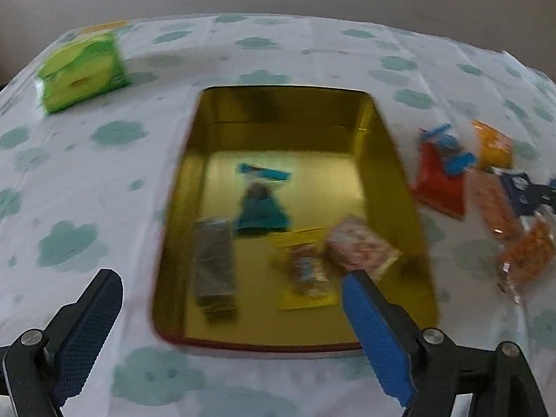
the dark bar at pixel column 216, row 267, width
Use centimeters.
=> 2.7 centimeters
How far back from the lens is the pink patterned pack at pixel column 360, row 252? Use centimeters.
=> 20.3 centimeters
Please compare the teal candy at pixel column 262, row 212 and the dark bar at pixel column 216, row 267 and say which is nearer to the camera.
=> The dark bar
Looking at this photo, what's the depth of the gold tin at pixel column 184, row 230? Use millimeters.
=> 234 millimeters
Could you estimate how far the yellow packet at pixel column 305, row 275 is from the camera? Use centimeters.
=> 20.5 centimeters
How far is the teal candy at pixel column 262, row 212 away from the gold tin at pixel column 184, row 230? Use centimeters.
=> 6.2 centimeters
